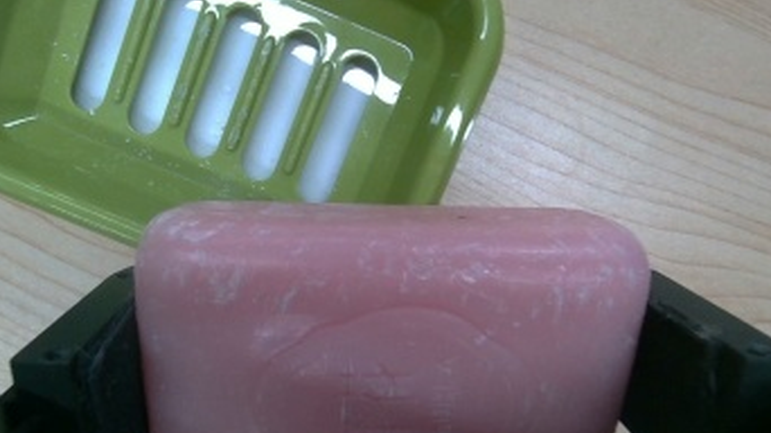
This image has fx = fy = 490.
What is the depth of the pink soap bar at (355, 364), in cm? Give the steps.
Real size ≈ 7.1 cm
Edges: (145, 364), (630, 364)
Apparent size = 630 - 145 = 485 px
Depth = focal length × real size / apparent size = 490 × 7.1 / 485 = 7.2 cm
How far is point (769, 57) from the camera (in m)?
0.142
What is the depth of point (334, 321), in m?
0.066
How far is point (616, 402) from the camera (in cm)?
7.5
